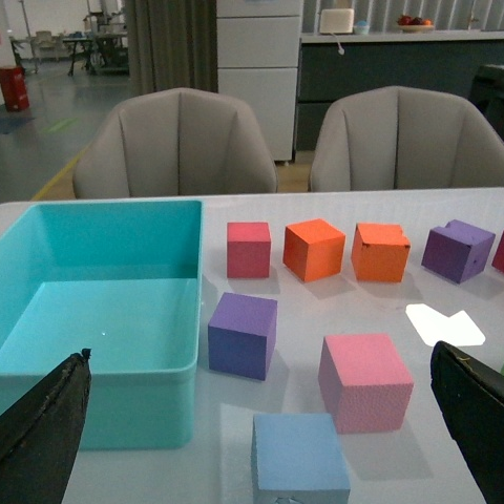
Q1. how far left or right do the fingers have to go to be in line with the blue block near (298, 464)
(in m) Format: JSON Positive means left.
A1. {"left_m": -0.051}

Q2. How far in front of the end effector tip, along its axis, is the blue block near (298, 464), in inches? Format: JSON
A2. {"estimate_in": 3.8}

